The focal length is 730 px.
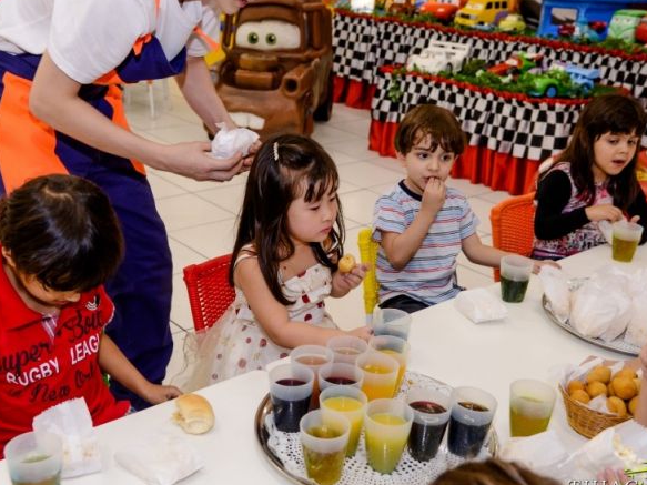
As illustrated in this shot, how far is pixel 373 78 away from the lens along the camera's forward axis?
24.3 feet

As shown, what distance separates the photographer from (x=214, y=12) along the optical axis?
81.3 inches

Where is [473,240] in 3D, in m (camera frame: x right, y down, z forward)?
(0.51, -0.01, 2.48)

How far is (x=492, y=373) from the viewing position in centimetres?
158

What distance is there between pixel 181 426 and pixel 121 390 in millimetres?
911

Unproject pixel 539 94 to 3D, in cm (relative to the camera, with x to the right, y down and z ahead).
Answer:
(144, -98, 485)

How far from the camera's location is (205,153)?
1.86m

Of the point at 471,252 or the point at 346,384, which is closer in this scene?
the point at 346,384

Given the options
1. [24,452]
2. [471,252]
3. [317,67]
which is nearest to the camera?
[24,452]

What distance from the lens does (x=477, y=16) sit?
6469 mm

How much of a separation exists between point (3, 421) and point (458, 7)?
6104 millimetres

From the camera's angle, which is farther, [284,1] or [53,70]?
[284,1]

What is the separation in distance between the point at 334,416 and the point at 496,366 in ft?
1.71

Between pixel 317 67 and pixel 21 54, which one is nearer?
pixel 21 54

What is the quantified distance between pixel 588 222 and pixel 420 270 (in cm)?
62

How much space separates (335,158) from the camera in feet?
19.5

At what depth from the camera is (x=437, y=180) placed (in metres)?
2.33

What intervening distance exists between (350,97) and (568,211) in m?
5.37

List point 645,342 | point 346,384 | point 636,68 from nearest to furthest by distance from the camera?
point 346,384, point 645,342, point 636,68

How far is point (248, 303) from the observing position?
1920mm

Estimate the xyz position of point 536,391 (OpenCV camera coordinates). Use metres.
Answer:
(0.40, 0.28, 1.36)

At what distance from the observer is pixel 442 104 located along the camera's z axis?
5.32m

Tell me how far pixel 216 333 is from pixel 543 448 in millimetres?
1051
